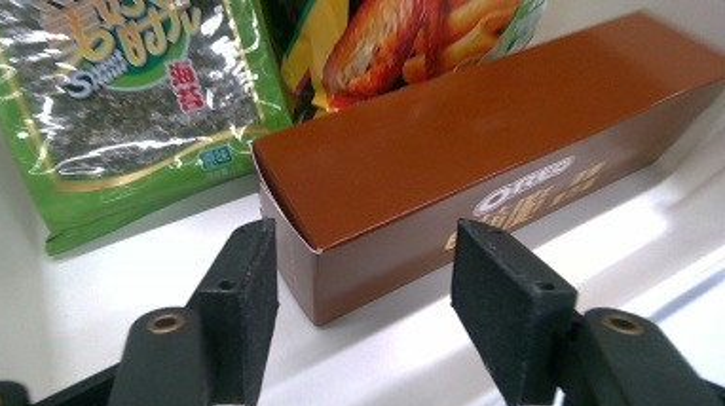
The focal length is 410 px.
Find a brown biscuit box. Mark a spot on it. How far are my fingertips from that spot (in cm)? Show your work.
Where the fingertips would meet: at (358, 254), depth ≈ 11.4 cm
Brown biscuit box: at (479, 162), depth ≈ 12.6 cm
Ahead = object depth - fingertip depth = 12.6 - 11.4 = 1.2 cm
Right of the fingertips ≈ 3.8 cm
Down from the fingertips ≈ -2.7 cm
Straight-line distance = √(ahead² + right² + down²) = √(1.2² + 3.8² + (-2.7)²) = 4.8 cm
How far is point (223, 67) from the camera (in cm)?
16.9
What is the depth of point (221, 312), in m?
0.072
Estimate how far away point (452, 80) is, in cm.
14.8
